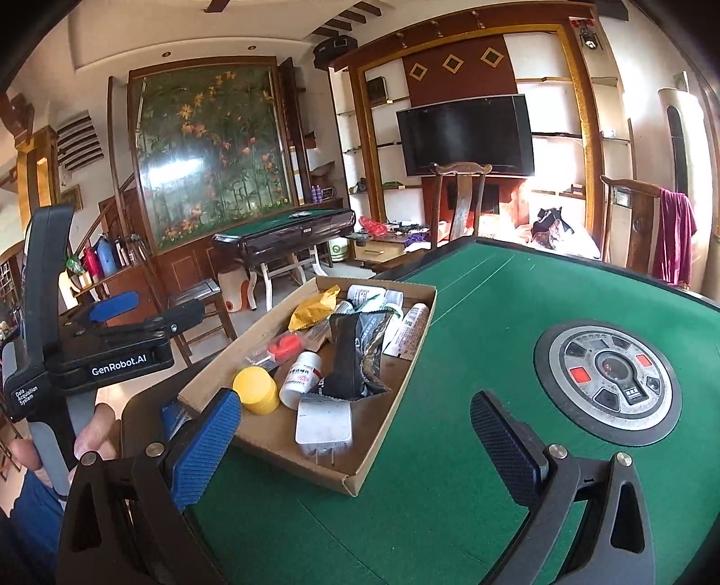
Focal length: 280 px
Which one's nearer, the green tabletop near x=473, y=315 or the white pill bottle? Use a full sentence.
The nearer to the camera, of the green tabletop and the white pill bottle, is the white pill bottle.
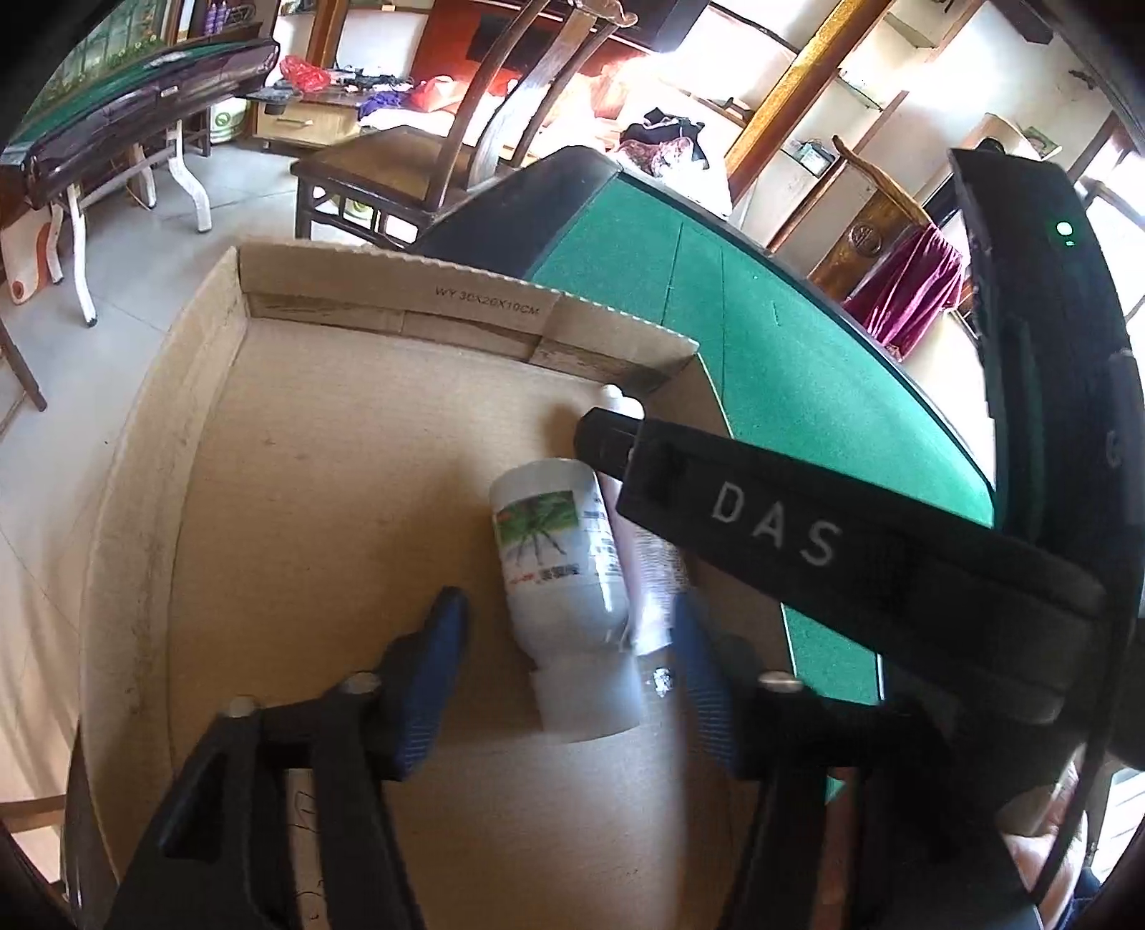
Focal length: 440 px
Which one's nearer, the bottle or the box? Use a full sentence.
The nearer to the camera, of the bottle and the box, is the bottle.
